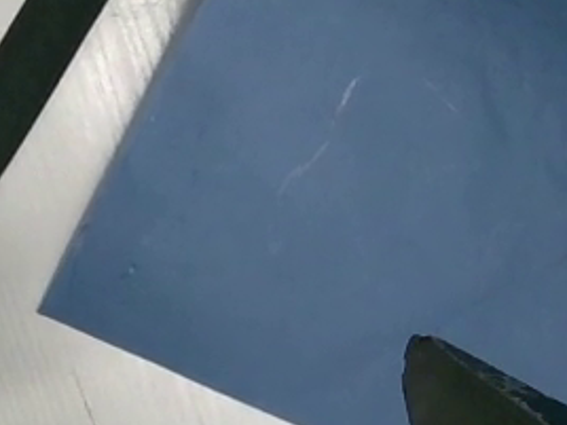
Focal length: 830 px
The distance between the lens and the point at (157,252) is 310 mm.
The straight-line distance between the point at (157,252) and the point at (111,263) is 18 mm.
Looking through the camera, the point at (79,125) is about 295 mm away.
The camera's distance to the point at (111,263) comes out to 305 mm.
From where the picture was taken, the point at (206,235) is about 315 mm away.
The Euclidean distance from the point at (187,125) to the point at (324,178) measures 59 mm.
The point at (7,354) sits 298 mm from the camera.
